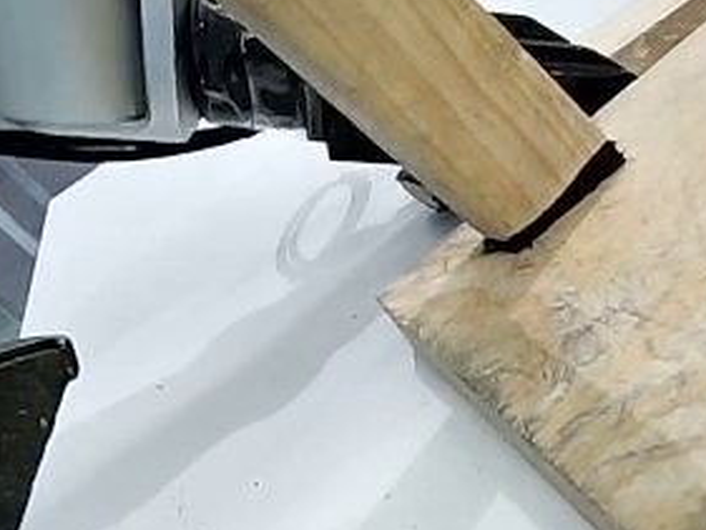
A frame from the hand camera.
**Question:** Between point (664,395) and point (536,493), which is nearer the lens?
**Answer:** point (664,395)

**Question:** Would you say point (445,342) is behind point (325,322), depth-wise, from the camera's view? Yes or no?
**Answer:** No

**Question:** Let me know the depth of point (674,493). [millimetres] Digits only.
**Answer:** 111

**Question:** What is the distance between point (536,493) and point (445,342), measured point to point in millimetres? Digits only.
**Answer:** 40

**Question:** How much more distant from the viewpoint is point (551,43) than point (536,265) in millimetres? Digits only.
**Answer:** 56

